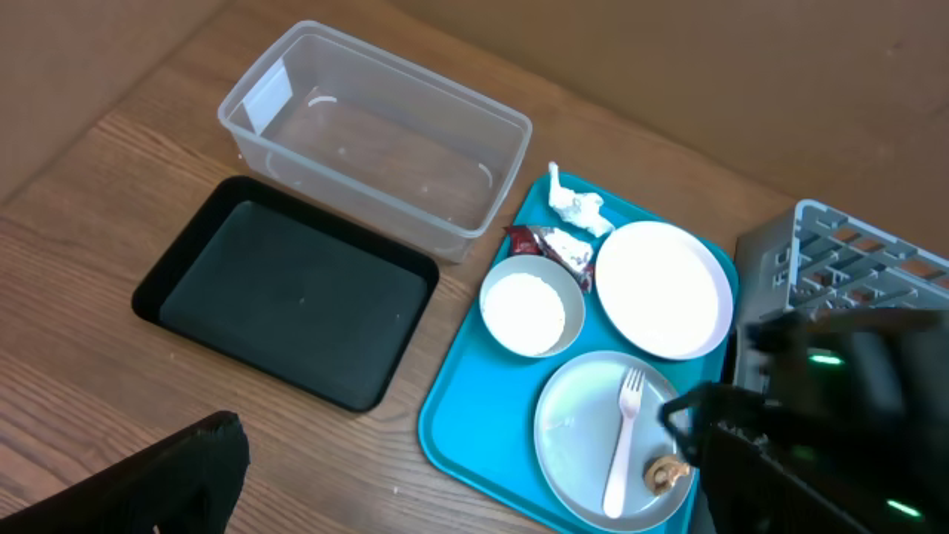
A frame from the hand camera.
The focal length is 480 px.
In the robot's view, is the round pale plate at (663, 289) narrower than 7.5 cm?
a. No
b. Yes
a.
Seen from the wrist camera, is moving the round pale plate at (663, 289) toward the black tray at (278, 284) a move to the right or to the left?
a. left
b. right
a.
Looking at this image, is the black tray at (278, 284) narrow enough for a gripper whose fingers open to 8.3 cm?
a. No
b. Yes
a.
